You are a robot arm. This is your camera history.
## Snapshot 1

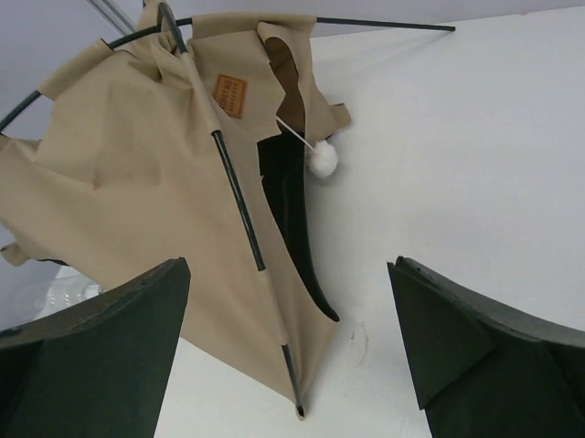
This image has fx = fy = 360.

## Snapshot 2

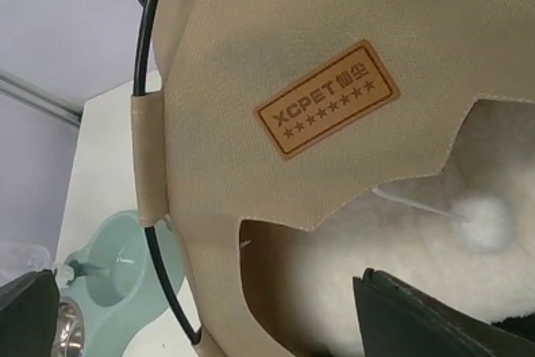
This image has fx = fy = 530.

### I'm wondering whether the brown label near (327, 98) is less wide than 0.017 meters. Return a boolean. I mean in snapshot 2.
false

